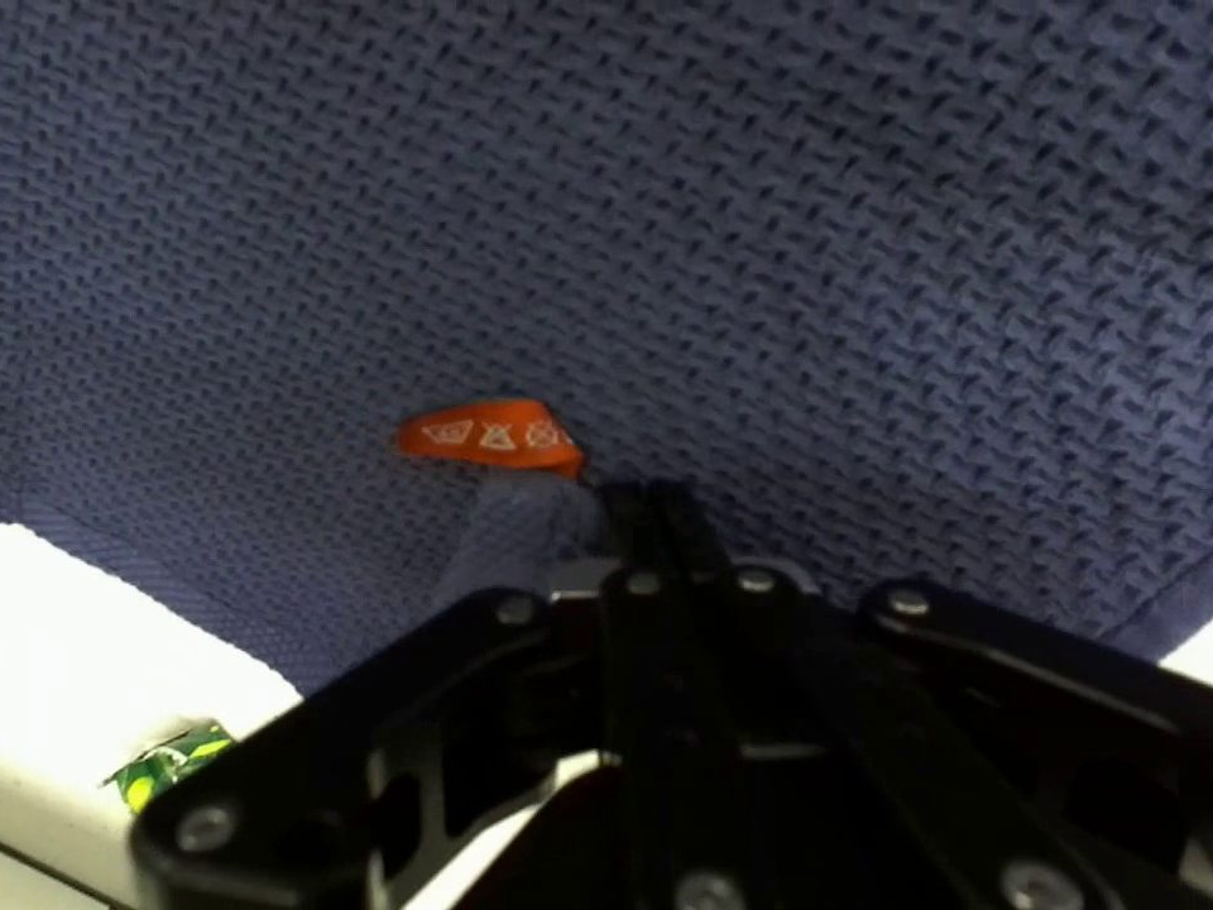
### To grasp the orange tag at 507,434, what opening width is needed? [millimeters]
approximately 12 millimeters

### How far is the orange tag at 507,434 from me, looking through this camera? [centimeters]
approximately 17.7 centimeters

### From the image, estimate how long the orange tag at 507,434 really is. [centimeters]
approximately 3.3 centimeters

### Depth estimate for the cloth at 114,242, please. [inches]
approximately 7.4 inches

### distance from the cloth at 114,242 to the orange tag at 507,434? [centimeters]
approximately 9.0 centimeters

